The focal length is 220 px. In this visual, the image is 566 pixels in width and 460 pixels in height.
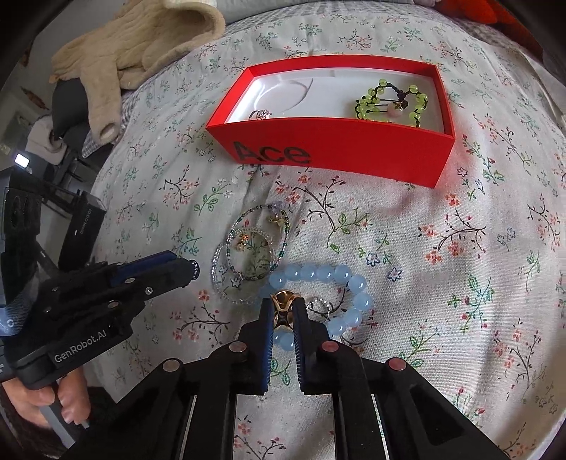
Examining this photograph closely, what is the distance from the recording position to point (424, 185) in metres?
0.131

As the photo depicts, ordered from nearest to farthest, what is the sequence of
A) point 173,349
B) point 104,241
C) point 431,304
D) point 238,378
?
point 238,378, point 431,304, point 173,349, point 104,241

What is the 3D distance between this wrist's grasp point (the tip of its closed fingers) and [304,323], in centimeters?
3.7

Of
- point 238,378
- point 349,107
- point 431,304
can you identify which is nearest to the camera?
point 238,378

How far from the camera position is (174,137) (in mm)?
264

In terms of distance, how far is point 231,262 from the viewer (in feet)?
0.577

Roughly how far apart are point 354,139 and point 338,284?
0.093 m

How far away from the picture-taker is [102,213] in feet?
0.975

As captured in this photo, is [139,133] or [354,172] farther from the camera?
[139,133]

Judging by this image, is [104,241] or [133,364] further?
[104,241]

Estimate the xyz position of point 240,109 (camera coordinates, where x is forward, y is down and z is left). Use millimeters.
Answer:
(165, -127, 39)

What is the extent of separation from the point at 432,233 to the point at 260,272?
0.125m

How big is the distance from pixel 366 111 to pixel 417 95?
40 mm

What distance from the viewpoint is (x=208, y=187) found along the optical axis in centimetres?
20.7

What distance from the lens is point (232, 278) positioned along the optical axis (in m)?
0.172

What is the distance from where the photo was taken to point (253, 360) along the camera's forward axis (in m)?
0.072

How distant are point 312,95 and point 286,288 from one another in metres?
0.156

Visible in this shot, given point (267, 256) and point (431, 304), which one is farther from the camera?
point (267, 256)

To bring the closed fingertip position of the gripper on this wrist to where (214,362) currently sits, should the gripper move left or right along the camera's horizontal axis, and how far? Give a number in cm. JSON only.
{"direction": "left", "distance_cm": 2.6}

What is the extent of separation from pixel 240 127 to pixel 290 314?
5.22 inches

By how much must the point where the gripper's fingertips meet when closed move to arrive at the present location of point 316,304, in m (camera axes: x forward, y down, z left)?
(0.008, -0.001, -0.020)

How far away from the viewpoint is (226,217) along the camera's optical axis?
0.622 ft

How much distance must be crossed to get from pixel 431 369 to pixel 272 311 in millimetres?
106

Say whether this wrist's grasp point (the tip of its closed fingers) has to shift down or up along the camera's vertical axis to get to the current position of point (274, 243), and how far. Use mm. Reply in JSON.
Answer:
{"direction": "up", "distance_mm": 41}

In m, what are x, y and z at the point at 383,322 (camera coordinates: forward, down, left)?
(0.119, 0.045, -0.061)

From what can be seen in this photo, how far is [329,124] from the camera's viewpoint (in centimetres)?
11.1

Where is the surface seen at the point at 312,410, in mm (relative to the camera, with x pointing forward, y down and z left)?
(111, 103, -18)
